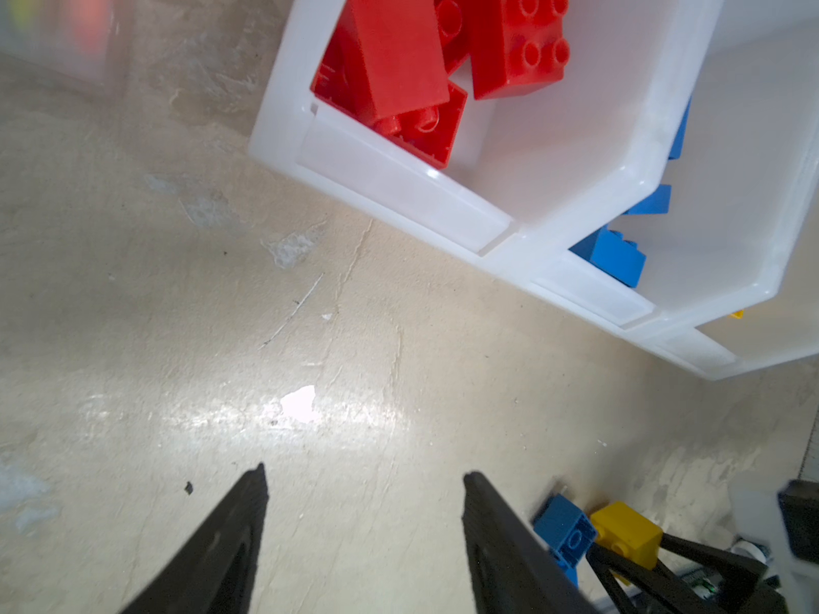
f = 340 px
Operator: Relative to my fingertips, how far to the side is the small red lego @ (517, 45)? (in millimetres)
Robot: My estimate is 61mm right.
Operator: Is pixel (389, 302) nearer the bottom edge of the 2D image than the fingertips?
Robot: No.
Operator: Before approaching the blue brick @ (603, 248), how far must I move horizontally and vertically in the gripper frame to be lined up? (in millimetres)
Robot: It's 132mm right and 26mm up in the gripper's frame.
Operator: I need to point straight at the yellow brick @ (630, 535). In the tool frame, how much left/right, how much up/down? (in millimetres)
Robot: Move 203mm right and 178mm down.
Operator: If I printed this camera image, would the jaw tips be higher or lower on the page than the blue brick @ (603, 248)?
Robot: In the camera image, the jaw tips appear lower than the blue brick @ (603, 248).
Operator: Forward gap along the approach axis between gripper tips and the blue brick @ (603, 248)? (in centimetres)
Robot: Approximately 11cm.
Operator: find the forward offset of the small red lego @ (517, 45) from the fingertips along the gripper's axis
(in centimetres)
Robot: About 9cm.
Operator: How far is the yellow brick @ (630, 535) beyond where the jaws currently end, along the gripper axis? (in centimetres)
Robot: 9cm more.
